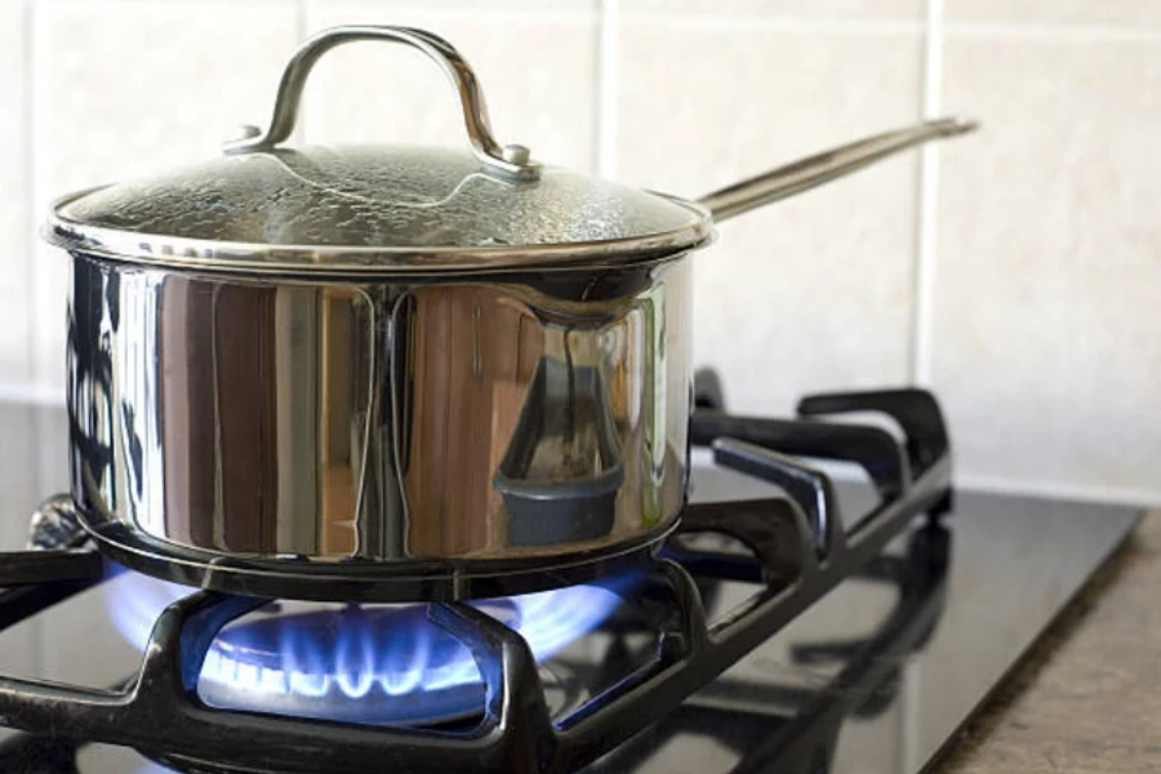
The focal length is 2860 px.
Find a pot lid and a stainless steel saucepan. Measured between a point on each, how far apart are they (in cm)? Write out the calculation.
Pot lid: pixel (373, 198), depth ≈ 90.0 cm
Stainless steel saucepan: pixel (390, 356), depth ≈ 86.7 cm
Gap in the image plane ≈ 5.1 cm
Depth gap = 90.0 − 86.7 = 3.3 cm
Straight-line distance = √(gap in the image plane² + depth gap²) = √(5.1² + 3.3²) = 6.1 cm
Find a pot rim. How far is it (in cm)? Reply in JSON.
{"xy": [363, 258], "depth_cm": 85.6}
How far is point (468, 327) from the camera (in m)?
0.87
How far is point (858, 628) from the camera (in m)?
1.07
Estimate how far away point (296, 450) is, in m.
0.87
